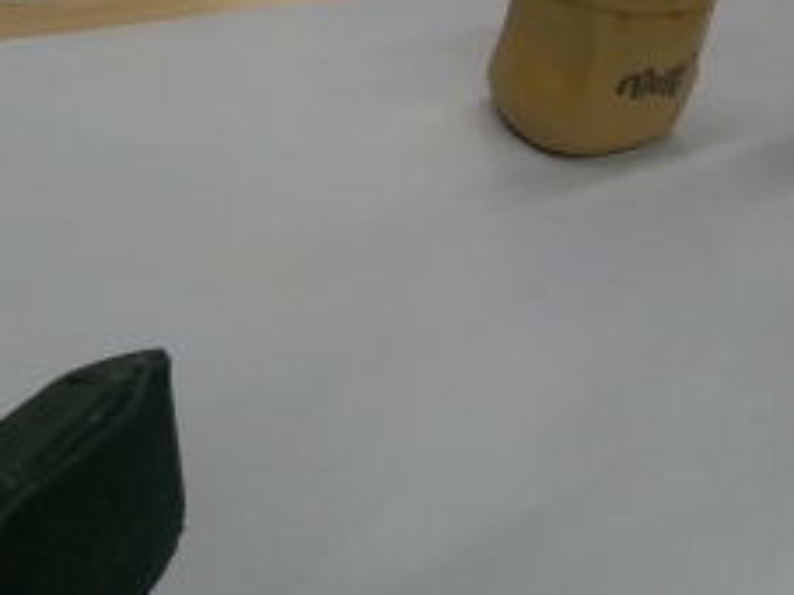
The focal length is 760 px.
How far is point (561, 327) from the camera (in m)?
0.236
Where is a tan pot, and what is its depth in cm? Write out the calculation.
Location: (610, 33)
Opposite edges: (513, 3), (702, 56)
Size in pixels = √((702 - 513)² + (56 - 3)²) = 196 px
Actual size ≈ 7.7 cm
Distance from the camera = focal length · actual size / size in pixels = 760 · 7.7 / 196 = 29.9 cm
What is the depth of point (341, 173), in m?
0.281
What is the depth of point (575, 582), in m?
0.174
